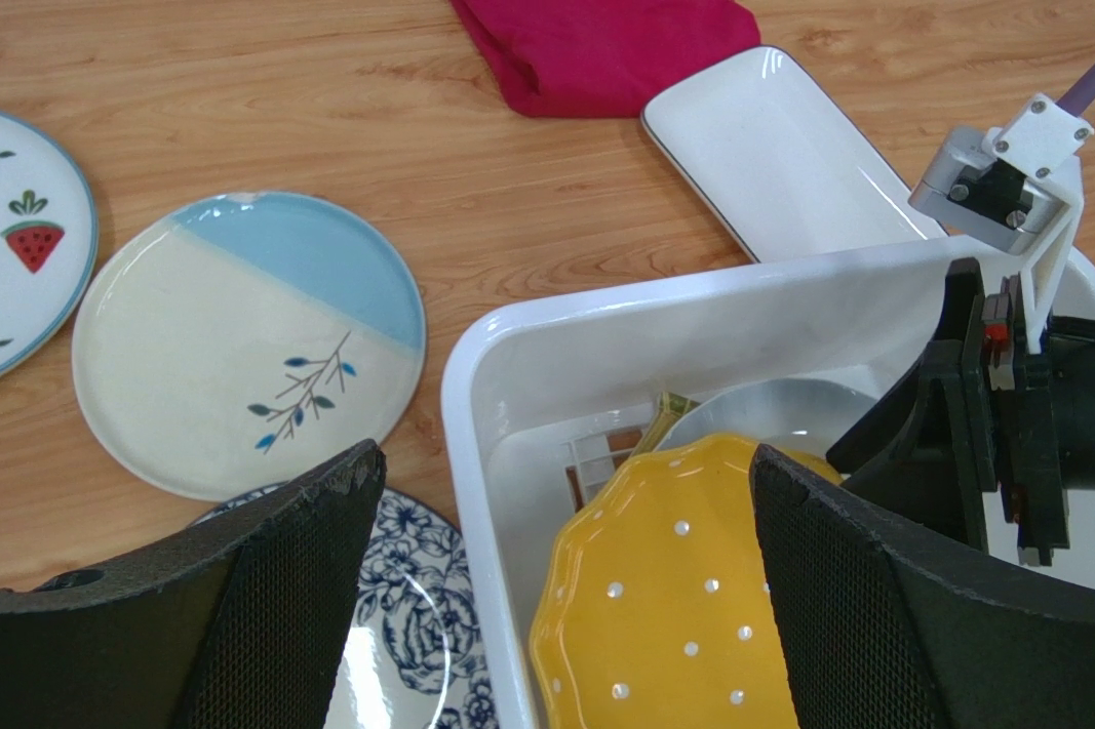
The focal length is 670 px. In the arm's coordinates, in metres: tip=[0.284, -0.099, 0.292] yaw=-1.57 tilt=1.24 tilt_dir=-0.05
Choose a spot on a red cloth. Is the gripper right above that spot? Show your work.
Red cloth: pixel (595, 46)
Where the gripper would land: (499, 562)
Error right in the picture ≈ 0.052 m
Error up in the picture ≈ 0.366 m
Picture right, in the arm's axes = (cos(yaw), sin(yaw)) = (cos(-1.57), sin(-1.57)) = (0.001, -1.000)
Picture up, in the arm's axes = (-sin(yaw), cos(yaw)) = (1.000, 0.001)
Move = error right · picture right + error up · picture up = 0.052 · (0.001, -1.000) + 0.366 · (1.000, 0.001) = (0.366, -0.052) m
Target = tip + move = (0.284, -0.099) + (0.366, -0.052) = (0.650, -0.151) m
Length of the move = √(0.366² + (-0.052)²) = 0.370 m
Lined up (within 0.02 m)? 0.370 ≥ 0.02, so no
